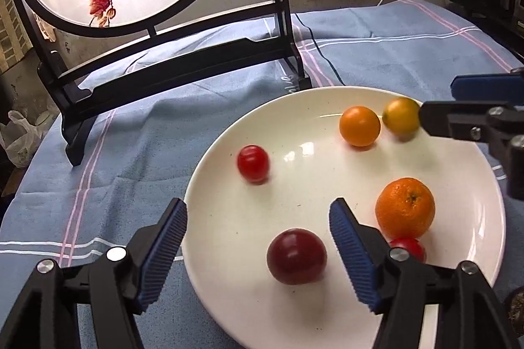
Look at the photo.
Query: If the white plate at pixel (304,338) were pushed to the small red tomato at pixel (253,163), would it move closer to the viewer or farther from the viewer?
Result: Farther.
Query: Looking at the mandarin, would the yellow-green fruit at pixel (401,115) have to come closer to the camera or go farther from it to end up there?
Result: Closer.
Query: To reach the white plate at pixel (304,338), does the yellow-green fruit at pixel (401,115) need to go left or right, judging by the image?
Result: Left.
